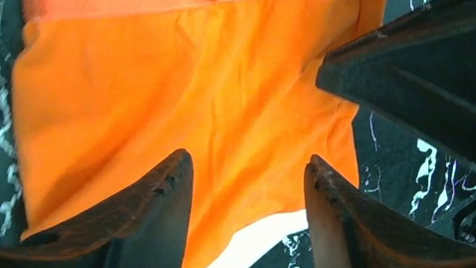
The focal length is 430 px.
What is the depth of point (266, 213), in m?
0.251
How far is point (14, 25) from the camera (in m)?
0.161
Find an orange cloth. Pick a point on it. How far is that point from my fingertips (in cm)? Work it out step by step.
Where the fingertips would meet: pixel (246, 158), depth ≈ 14.9 cm
Orange cloth: pixel (188, 20), depth ≈ 17.5 cm
Forward = object depth − fingertip depth = 17.5 − 14.9 = 2.6 cm
Right of the fingertips ≈ -2.4 cm
Down from the fingertips ≈ -5.3 cm
Straight-line distance = √(forward² + right² + down²) = √(2.6² + (-2.4)² + (-5.3)²) = 6.4 cm
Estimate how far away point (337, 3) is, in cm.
20.6
